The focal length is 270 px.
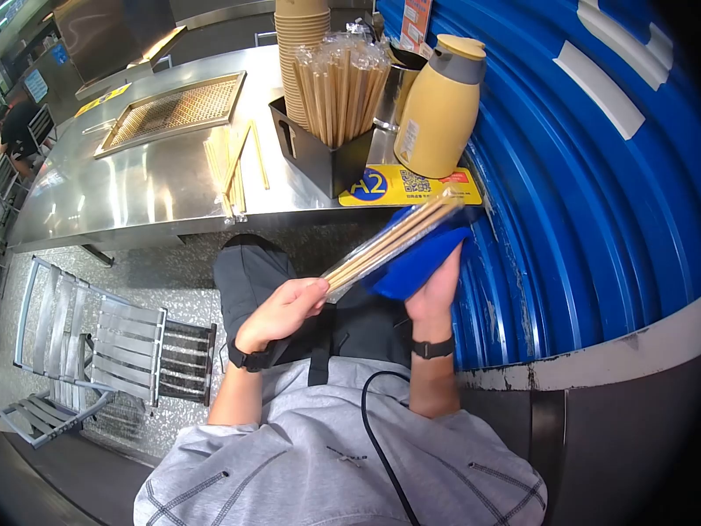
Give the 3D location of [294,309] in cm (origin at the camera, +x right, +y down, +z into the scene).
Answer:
(-6.8, 5.8, 32.3)

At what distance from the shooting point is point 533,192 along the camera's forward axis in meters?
0.363

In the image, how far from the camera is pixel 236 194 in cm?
47.3

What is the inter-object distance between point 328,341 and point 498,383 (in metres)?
0.369

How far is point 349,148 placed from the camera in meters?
0.401

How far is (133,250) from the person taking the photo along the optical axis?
1.141 m

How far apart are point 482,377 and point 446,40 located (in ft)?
2.155

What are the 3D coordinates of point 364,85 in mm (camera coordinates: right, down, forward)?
(24, -217, 281)

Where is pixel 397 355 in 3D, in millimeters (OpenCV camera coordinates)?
(97, 186, 519)

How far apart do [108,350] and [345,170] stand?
2.876ft

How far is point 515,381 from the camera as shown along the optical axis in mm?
402

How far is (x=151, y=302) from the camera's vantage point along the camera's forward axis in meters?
1.031

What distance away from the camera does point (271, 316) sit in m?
0.325

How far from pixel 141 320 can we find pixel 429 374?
778 mm

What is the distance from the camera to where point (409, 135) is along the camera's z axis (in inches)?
17.97

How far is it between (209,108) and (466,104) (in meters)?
0.675

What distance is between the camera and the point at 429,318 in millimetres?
355
